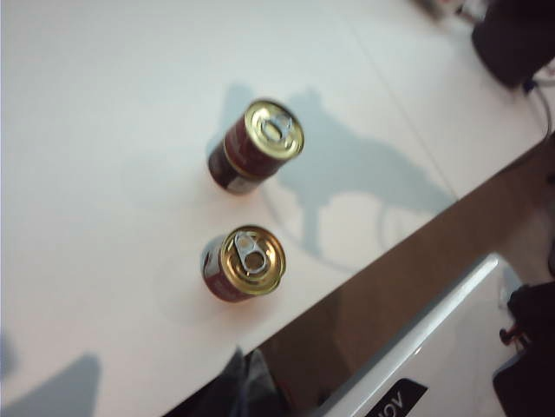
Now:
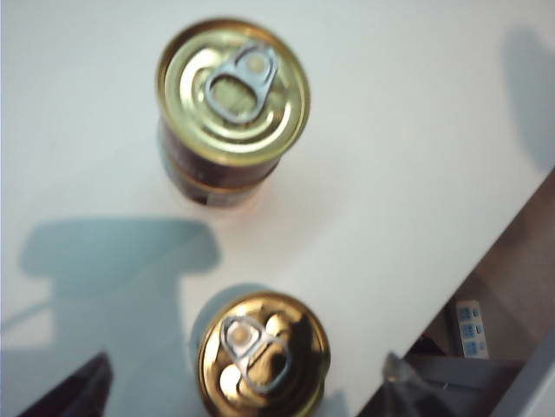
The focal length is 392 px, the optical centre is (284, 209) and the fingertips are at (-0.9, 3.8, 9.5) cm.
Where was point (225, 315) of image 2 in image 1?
[238, 231]
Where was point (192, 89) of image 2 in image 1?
[257, 122]
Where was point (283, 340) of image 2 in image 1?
[263, 253]
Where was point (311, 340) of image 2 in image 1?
[277, 260]
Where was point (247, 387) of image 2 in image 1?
[242, 269]
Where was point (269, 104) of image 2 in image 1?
[286, 138]
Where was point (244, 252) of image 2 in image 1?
[239, 220]
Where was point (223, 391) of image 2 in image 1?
[229, 268]
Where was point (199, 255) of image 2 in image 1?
[215, 213]
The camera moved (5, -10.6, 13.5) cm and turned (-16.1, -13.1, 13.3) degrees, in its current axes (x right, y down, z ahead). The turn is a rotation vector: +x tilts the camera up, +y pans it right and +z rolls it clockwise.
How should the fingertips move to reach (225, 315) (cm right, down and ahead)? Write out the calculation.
In image 1: (238, 231)
Lens distortion: small
With the camera's turn undone = (238, 231) rotated by (16.1, 13.1, -13.3) degrees = (321, 120)
Shift in y = 120 − 315 = -195 px
Pixels from centre = 120 − 209 = -89 px
Depth = (focal length × move down − pixels from centre × move ahead) ÷ shift = (392 × (-10.6) − (-89) × 13.5) ÷ (-195) = (-4155.2 − (-1201.5)) ÷ (-195) = -2953.7 ÷ (-195) = 15.1 cm
Right of the camera = (x − centre x) × depth ÷ focal length = (225 − 284) × 15.1 ÷ 392 = -2.3 cm
Down from the camera = (y − centre y) × depth ÷ focal length = (315 − 209) × 15.1 ÷ 392 = 4.1 cm
Offset = (right, down, depth) − fingertips = (-2.3, 4.1, 15.1) − (-0.9, 3.8, 9.5) = (-1.4, 0.3, 5.6) cm
Between the fingers? no
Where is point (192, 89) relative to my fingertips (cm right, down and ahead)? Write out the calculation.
In image 1: (257, 122)
Lens distortion: small
With the camera's turn undone = (257, 122) rotated by (16.1, 13.1, -13.3) degrees = (313, -6)
Shift in x = 313 − 192 = 121 px
Pixels from centre = 313 − 284 = 29 px
Depth = (focal length × move right − pixels from centre × move ahead) ÷ shift = (392 × 5 − 29 × 13.5) ÷ 121 = (1960 − 391.5) ÷ 121 = 1568.5 ÷ 121 = 13.0 cm
Right of the camera = (x − centre x) × depth ÷ focal length = (192 − 284) × 13.0 ÷ 392 = -3.1 cm
Down from the camera = (y − centre y) × depth ÷ focal length = (89 − 209) × 13.0 ÷ 392 = -4.0 cm
Offset = (right, down, depth) − fingertips = (-3.1, -4.0, 13.0) − (-0.9, 3.8, 9.5) = (-2.2, -7.8, 3.5) cm
Between the fingers? no
